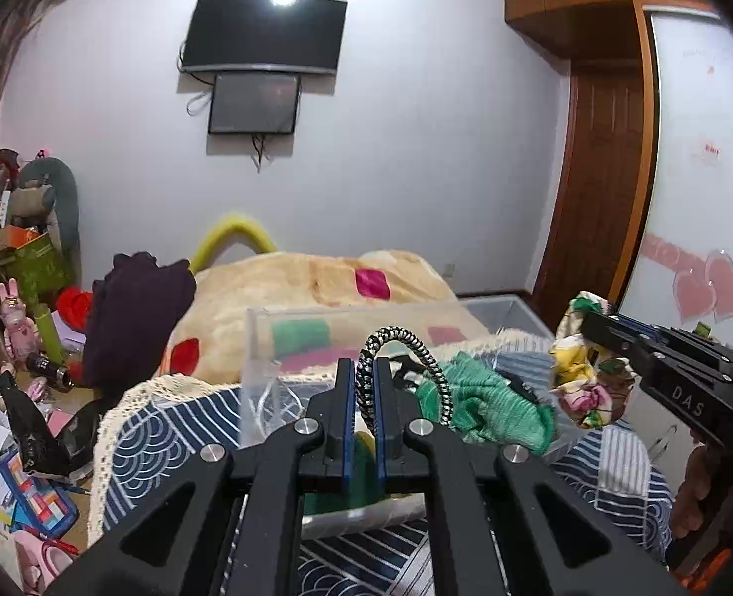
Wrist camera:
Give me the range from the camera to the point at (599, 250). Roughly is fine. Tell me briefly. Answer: About 5 ft.
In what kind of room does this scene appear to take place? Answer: A cluttered bedroom
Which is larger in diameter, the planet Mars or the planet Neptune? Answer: Neptune
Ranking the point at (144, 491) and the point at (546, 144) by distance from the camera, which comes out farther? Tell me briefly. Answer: I think the point at (546, 144).
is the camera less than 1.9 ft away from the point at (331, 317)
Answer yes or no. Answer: yes
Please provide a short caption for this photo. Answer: Gripper over a bin of cloths
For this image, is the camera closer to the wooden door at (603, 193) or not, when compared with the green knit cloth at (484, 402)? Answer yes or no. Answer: no
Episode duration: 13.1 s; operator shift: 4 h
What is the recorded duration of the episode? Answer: The recorded duration of the episode is 13.1 seconds.
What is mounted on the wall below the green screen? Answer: The upper screen is black, not green; a smaller dark screen is below it.
